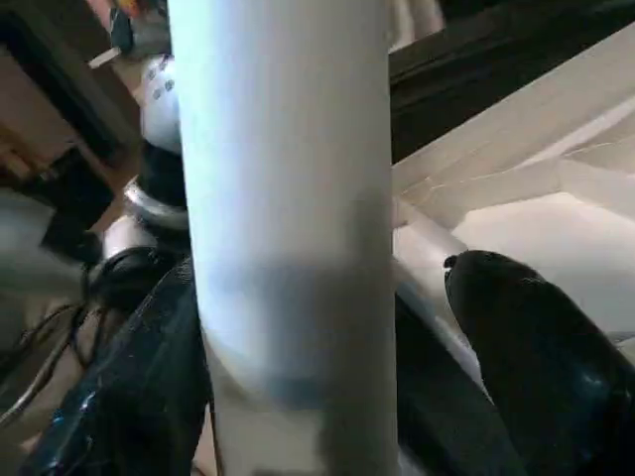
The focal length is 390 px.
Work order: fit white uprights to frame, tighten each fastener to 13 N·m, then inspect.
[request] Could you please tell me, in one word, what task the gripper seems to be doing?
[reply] Grasping
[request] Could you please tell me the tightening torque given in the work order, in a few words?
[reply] 13 N·m
[request] So how far is the spot at pixel 242,146 from the spot at pixel 236,310, in centimeters? Just the number.
[reply] 2.8
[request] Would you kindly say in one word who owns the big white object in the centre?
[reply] Unknown
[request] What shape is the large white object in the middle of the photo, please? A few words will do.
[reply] A long cylinder
[request] how far between the spot @ 287,218 and the spot at pixel 247,151
Use centimeters. Just the number.
[reply] 1.3
